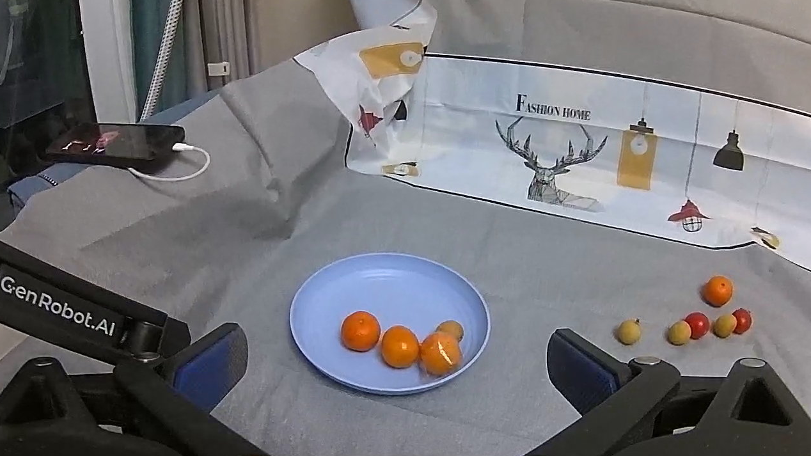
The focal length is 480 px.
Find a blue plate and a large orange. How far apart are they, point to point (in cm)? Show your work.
Blue plate: at (403, 290), depth ≈ 52.0 cm
Large orange: at (439, 350), depth ≈ 41.4 cm
Offset in the image plane ≈ 4.9 cm
Depth offset = 52.0 - 41.4 = 10.6 cm
Distance = √(offset in the image plane² + depth offset²) = √(4.9² + 10.6²) = 11.7 cm
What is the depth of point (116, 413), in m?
0.076
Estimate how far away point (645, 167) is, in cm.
72.4
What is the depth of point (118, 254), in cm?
36.9
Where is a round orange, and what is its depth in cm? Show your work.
Pixel: (361, 330)
Opposite edges: (360, 311), (360, 351)
Apparent size = 351 - 311 = 40 px
Actual size ≈ 3.8 cm
Depth = focal length × actual size / apparent size = 480 × 3.8 / 40 = 45.6 cm
